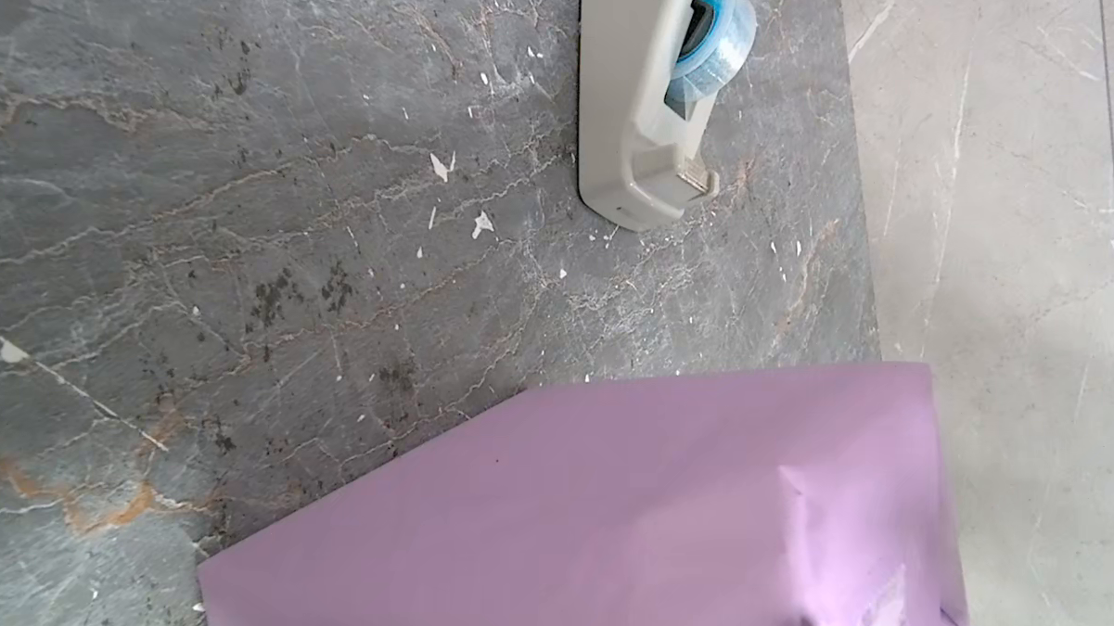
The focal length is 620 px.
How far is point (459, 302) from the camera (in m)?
0.216
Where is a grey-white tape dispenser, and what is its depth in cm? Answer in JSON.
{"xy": [661, 75], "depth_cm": 25.6}
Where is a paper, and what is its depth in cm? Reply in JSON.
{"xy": [565, 547], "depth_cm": 10.0}
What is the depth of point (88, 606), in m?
0.134
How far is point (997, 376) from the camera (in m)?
0.593
